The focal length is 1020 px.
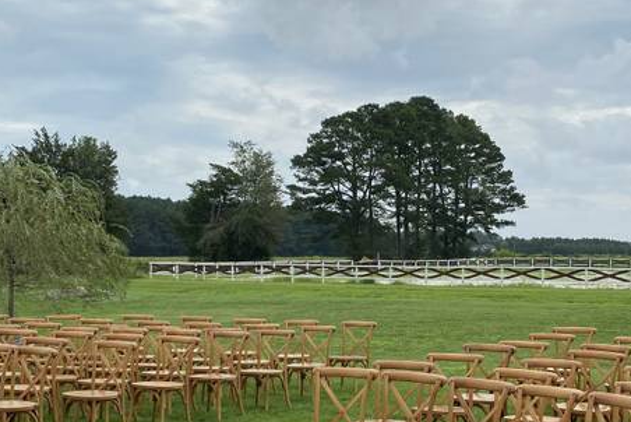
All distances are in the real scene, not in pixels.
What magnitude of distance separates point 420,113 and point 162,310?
39937mm

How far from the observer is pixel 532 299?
104 ft

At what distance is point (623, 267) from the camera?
42.2 m

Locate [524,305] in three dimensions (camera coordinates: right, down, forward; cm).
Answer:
(591, 267, 2855)

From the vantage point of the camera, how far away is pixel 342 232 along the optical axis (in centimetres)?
6493

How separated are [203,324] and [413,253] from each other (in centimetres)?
5203

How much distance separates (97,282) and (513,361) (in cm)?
1104

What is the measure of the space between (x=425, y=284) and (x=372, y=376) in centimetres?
3602

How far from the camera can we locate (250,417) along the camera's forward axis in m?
11.1

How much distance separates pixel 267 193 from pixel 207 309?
1453 inches

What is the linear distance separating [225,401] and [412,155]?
53698 mm

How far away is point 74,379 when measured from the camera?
11.0 metres

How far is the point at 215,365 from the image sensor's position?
1206 cm

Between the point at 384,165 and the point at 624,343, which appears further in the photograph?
the point at 384,165

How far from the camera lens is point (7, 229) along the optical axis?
17.4 metres

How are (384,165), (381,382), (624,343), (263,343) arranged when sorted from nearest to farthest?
(381,382) < (624,343) < (263,343) < (384,165)

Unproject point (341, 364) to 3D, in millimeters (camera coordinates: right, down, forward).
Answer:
(334, 1955, 13009)

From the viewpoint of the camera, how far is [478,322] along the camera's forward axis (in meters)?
21.6

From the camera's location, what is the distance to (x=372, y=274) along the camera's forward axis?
45.9 meters

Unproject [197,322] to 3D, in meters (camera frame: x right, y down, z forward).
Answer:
(-1.57, 1.49, 13.72)

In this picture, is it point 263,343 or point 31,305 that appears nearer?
point 263,343

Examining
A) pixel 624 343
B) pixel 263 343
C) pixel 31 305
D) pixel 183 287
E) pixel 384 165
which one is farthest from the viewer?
pixel 384 165

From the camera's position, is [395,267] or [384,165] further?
[384,165]
